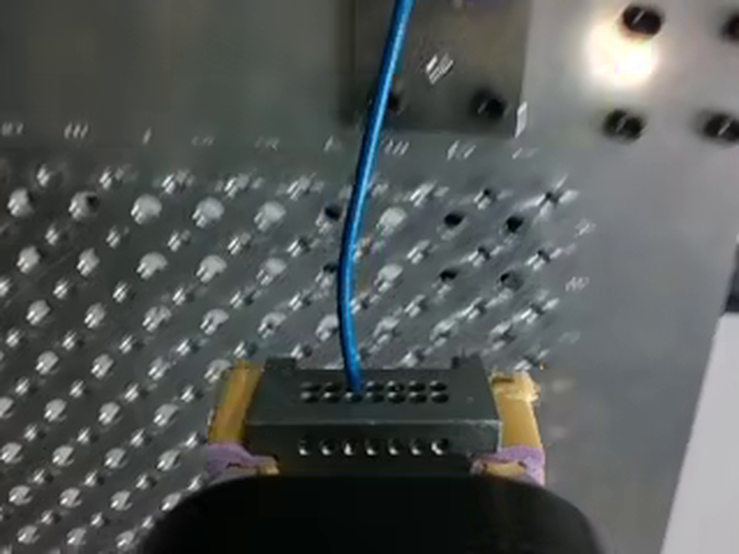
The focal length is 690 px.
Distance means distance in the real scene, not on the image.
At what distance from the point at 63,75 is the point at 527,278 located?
15.9cm

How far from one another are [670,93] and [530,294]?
7.4 centimetres

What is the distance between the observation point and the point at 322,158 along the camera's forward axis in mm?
219

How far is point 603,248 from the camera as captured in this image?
0.746 ft

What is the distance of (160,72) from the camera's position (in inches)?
8.31

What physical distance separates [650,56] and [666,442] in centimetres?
13.6

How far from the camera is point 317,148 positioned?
218mm

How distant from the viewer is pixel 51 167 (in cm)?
22.2

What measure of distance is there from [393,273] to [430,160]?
4.0 cm

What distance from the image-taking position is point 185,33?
0.207 metres

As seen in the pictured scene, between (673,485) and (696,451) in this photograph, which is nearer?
(673,485)

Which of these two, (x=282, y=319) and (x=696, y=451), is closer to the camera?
(x=282, y=319)

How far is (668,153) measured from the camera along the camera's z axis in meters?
0.216

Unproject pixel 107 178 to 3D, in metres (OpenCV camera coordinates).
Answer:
(-0.084, -0.031, 0.223)

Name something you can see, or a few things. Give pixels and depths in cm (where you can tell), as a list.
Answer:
- bracket (439, 70): 20.6 cm
- cable (352, 231)

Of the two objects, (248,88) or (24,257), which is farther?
(24,257)

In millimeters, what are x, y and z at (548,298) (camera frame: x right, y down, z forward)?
(60, 7, 234)

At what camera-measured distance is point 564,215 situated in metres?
0.224
